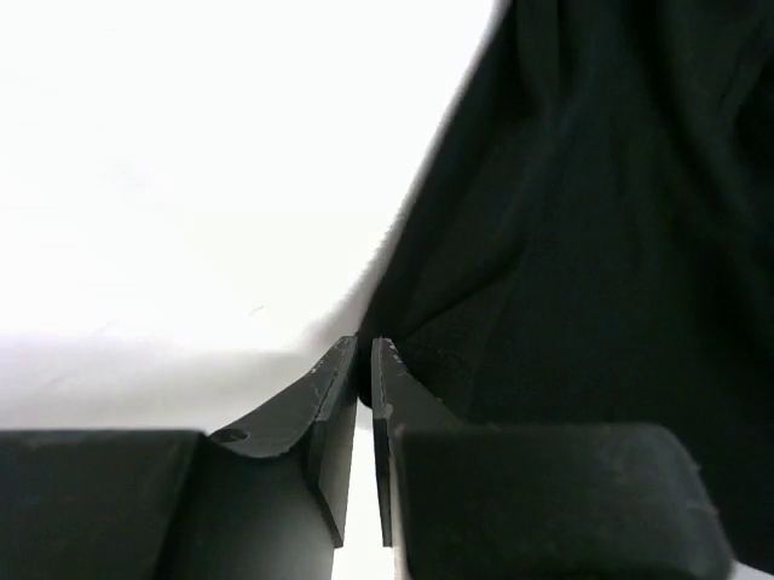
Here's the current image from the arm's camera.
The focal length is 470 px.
how far in front of the tool tip is the black fabric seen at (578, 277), along the approach
7.2 centimeters.
Test item: indicate whether the black fabric is located left or right of the gripper.
Right.
